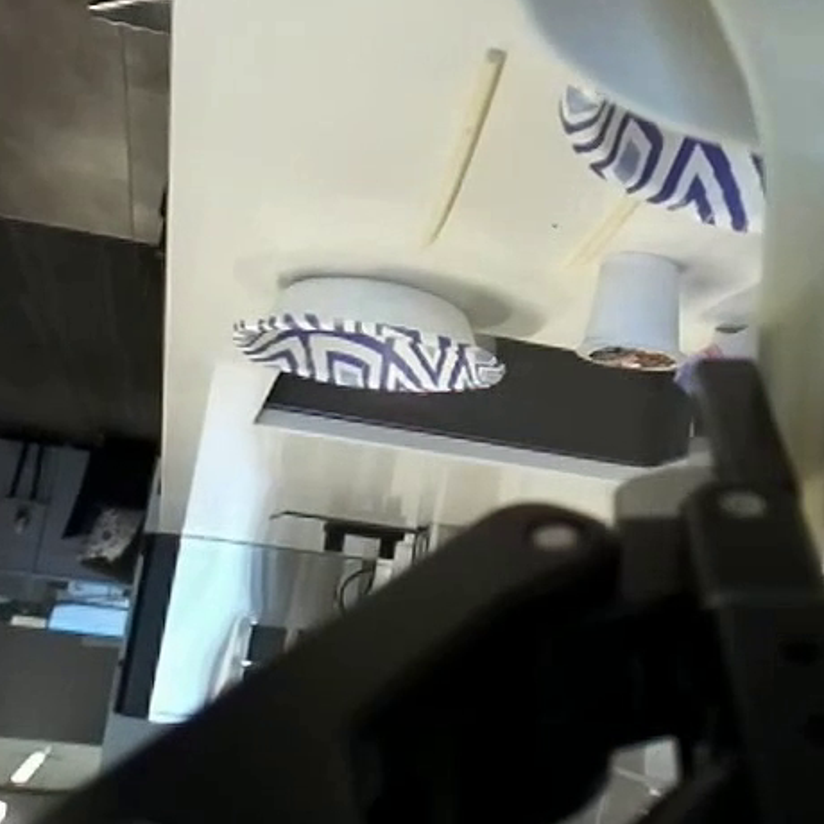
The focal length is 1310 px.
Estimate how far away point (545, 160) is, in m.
0.50
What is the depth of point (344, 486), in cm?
225.5
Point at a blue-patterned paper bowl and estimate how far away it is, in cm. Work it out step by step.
Position in the image: (360, 332)
Endpoints: (249, 319), (485, 348)
Apparent span = √((485 - 249)² + (348 - 319)²) = 238 px
Actual span ≈ 12.3 cm
Distance from the camera = focal length × actual span / apparent span = 1310 × 12.3 / 238 = 67.7 cm
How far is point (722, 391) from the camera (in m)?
0.16
